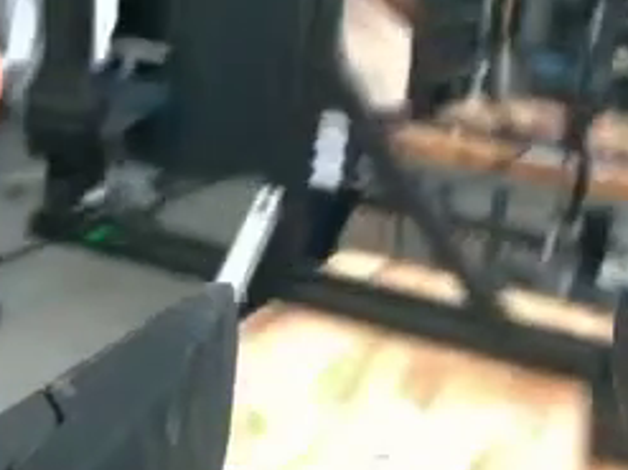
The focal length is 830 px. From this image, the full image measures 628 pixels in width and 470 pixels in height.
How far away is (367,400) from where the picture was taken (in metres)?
0.620

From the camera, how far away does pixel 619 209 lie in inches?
62.28

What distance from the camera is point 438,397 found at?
0.636 m

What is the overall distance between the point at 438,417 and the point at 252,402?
0.135m

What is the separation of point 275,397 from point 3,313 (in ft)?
7.824

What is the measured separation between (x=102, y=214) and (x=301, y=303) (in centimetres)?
25.1

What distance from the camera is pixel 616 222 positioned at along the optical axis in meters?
1.589

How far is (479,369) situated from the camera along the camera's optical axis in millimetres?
691

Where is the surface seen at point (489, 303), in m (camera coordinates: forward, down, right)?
(0.711, 0.059, 0.153)

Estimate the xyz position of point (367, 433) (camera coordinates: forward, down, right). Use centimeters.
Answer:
(57.6, 13.6, 3.8)

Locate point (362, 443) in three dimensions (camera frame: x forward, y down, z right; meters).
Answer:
(0.561, 0.139, 0.033)

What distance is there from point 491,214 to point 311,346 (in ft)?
6.155

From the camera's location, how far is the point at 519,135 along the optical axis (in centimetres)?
178.7

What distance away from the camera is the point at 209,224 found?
0.904 meters

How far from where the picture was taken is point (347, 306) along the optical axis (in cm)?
76.5

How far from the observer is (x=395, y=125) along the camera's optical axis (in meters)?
1.844

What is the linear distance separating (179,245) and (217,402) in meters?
0.776
